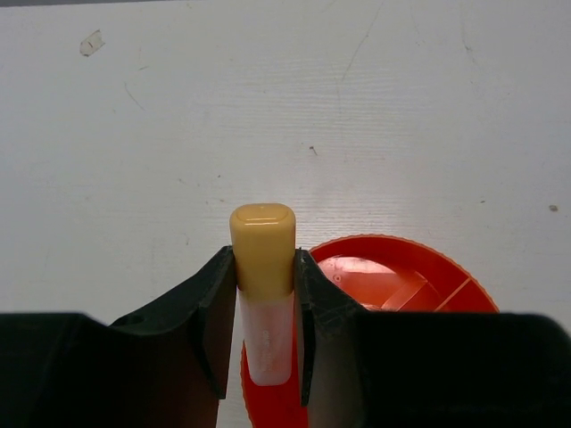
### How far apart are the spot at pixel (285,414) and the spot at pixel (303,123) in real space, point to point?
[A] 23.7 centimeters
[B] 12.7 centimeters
[A] 23.7 centimeters

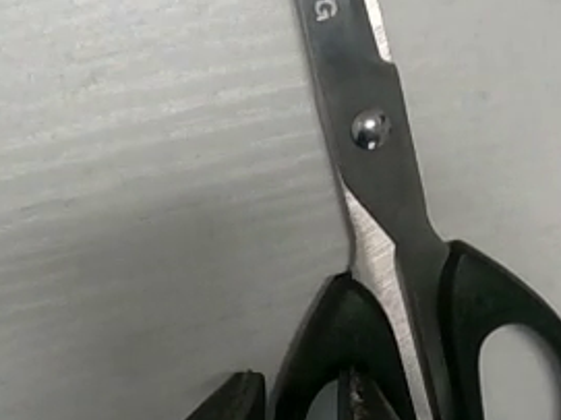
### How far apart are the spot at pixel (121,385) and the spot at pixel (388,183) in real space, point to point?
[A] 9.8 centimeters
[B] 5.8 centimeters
[B] 5.8 centimeters

